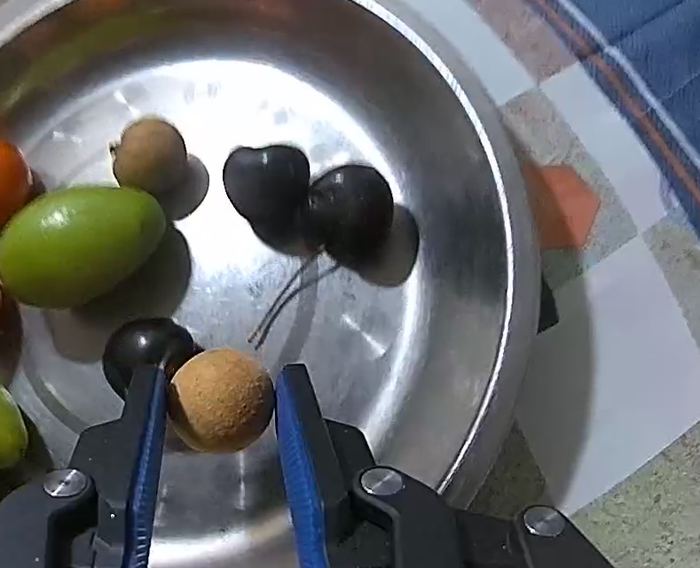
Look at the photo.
I'd like the distance from the camera to point (x=40, y=325). Report lengths in cm. -> Roughly 17.1cm from the viewpoint.
Need depth of point (x=615, y=539) from the camera. Report lengths in cm. -> The depth is 13.9cm.
dist point (x=40, y=325) to point (x=374, y=140)? Report lengths in cm. -> 13.4cm or so.
I want to know how far point (x=374, y=140) is from the camera. Report lengths in cm. -> Looks like 17.2cm.
